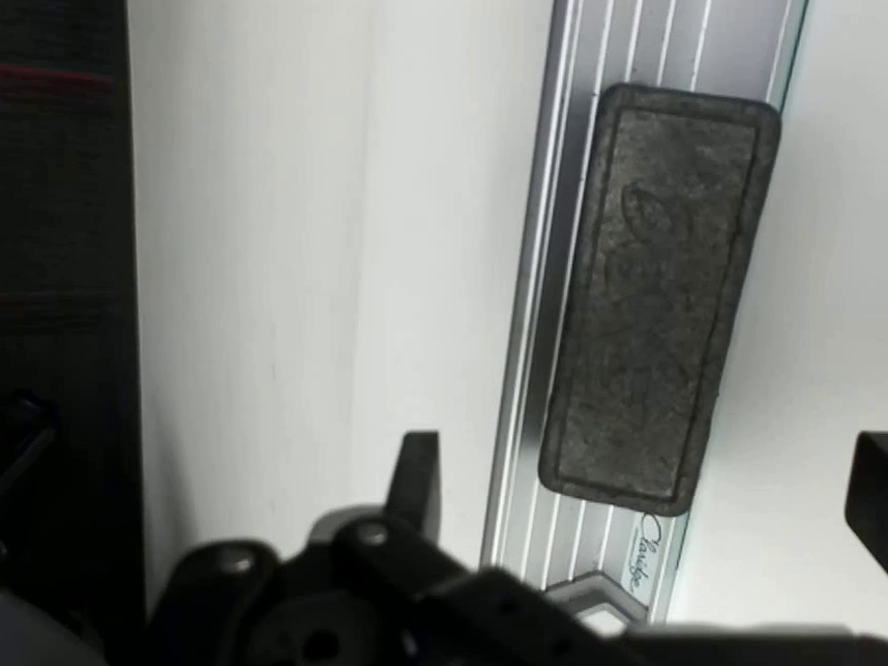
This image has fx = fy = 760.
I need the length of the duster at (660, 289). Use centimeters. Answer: About 11.8 centimeters, I think.
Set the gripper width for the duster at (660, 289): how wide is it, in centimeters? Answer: Something like 4.8 centimeters.
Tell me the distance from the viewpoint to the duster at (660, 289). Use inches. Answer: It's roughly 8.3 inches from the lens.
